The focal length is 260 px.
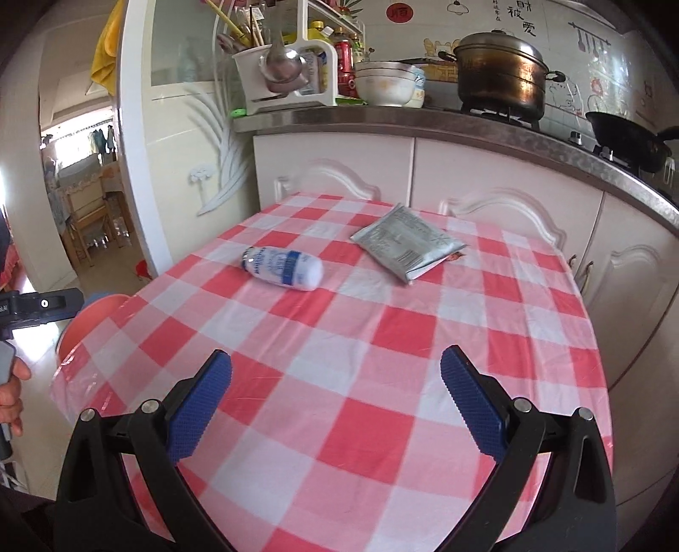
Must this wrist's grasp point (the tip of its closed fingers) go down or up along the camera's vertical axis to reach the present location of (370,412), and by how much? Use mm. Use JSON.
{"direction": "down", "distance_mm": 63}

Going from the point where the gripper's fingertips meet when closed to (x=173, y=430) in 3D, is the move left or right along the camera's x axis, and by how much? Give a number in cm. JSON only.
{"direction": "left", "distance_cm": 5.1}

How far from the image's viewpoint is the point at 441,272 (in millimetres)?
313

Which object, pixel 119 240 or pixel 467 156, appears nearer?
pixel 467 156

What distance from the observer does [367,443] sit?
0.497 ft

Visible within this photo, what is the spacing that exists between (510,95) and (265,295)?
65.5 cm

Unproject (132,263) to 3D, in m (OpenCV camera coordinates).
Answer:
(-1.556, -0.102, 1.533)

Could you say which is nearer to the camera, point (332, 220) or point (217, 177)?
point (332, 220)

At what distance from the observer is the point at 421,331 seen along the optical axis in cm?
23.5

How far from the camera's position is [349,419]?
0.168 m

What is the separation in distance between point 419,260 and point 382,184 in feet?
0.900

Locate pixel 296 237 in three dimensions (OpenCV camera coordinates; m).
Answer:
(-0.062, -0.060, 0.398)

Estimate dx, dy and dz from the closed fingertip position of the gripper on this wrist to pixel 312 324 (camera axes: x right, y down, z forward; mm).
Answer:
(-24, 9, 119)

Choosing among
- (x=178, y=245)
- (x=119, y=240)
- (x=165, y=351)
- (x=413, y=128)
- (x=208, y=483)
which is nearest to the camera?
(x=208, y=483)

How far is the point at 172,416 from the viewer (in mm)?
61

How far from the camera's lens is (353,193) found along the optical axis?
0.542 metres

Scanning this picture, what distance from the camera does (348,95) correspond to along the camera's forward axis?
524 millimetres

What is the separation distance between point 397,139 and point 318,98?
7.31 inches

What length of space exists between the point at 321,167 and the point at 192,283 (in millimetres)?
377

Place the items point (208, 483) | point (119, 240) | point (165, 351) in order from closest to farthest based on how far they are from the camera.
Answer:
point (208, 483), point (165, 351), point (119, 240)

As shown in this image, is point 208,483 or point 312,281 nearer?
point 208,483

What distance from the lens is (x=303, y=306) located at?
270 mm

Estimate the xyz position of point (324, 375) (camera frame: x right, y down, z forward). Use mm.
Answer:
(-10, 80, 201)

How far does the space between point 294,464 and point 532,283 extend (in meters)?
0.353

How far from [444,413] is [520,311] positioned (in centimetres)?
16.7

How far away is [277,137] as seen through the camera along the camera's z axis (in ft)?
1.782

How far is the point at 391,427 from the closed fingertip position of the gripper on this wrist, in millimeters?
87
